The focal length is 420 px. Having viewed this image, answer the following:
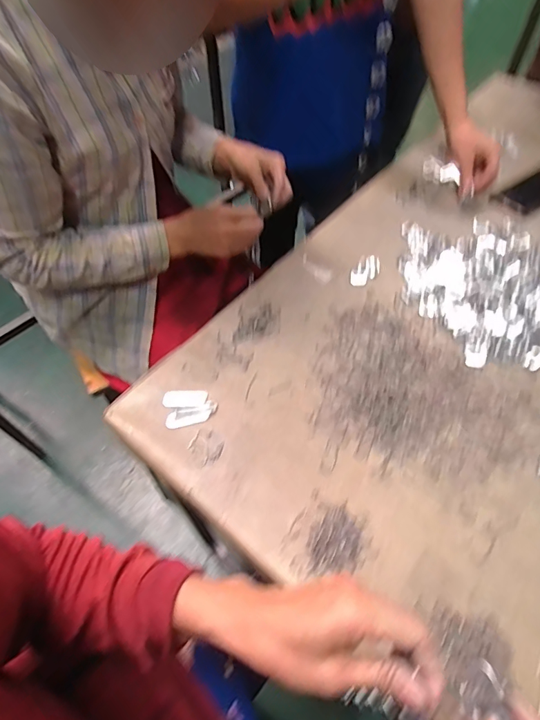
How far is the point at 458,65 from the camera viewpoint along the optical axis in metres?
0.740

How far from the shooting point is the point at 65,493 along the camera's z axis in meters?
1.296

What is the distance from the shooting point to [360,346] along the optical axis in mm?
590

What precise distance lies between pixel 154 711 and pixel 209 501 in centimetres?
18.3

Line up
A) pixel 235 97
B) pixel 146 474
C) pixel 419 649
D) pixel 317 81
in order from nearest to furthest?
pixel 419 649 < pixel 317 81 < pixel 235 97 < pixel 146 474

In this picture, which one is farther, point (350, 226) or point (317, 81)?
point (317, 81)

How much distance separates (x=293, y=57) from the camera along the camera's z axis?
0.815 metres

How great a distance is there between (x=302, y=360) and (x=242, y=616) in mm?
353

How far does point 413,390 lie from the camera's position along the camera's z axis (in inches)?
21.40

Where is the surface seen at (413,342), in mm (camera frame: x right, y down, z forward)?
(202, -25, 593)

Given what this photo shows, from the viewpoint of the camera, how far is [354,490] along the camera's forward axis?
477 mm

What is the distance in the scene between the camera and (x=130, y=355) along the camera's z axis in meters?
0.710

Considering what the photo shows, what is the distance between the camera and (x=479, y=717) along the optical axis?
0.228m

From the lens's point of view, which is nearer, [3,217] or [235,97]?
[3,217]

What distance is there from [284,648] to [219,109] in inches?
70.03

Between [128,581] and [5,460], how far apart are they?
1309mm

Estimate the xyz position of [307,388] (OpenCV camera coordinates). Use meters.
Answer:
(0.049, 0.037, 0.550)

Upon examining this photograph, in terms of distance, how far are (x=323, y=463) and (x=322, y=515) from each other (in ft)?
0.201

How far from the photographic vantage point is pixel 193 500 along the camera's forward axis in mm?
474

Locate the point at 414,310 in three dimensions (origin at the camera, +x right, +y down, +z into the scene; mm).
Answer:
(217, -74, 630)

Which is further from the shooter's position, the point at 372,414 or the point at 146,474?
the point at 146,474

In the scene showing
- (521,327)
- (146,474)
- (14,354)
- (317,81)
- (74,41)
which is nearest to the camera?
(74,41)

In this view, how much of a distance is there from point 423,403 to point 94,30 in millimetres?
584
